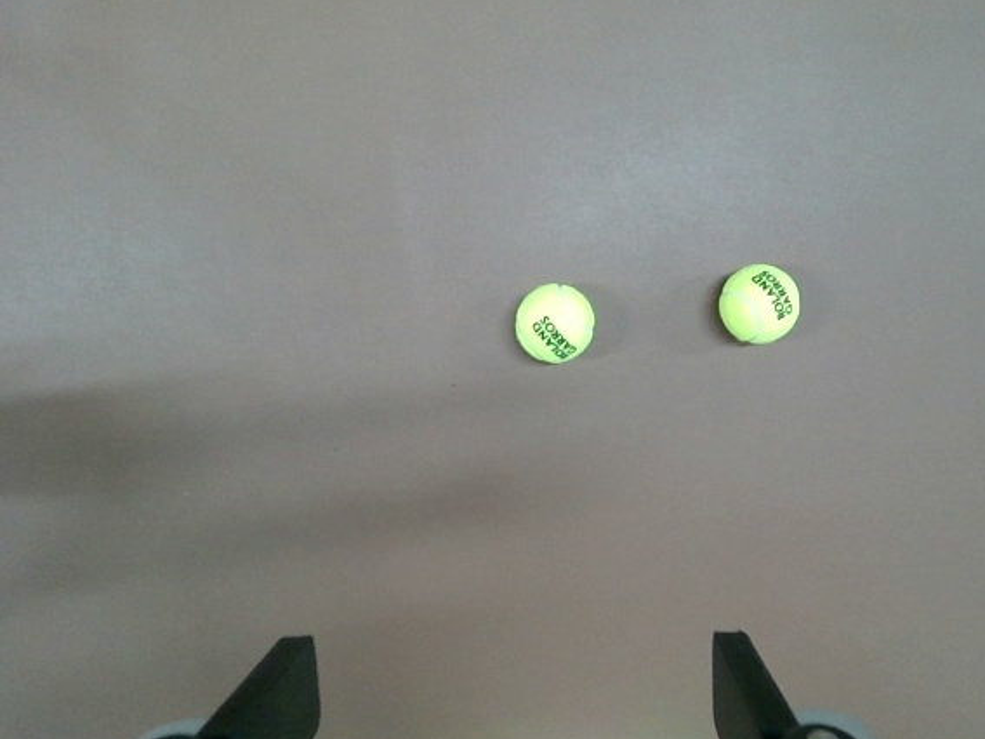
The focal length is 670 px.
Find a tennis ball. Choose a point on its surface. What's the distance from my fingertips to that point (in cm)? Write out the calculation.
Where the fingertips would meet: at (515, 645), depth ≈ 16.4 cm
Tennis ball: at (553, 312), depth ≈ 56.1 cm
Forward = object depth - fingertip depth = 56.1 - 16.4 = 39.7 cm
Right of the fingertips ≈ 0.5 cm
Down from the fingertips ≈ -13.4 cm
Distance = sqrt(forward^2 + right^2 + down^2) = sqrt(39.7^2 + 0.5^2 + (-13.4)^2) = 41.9 cm
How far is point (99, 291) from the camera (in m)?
0.611
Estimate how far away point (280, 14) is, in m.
0.568
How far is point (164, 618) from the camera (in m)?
0.673
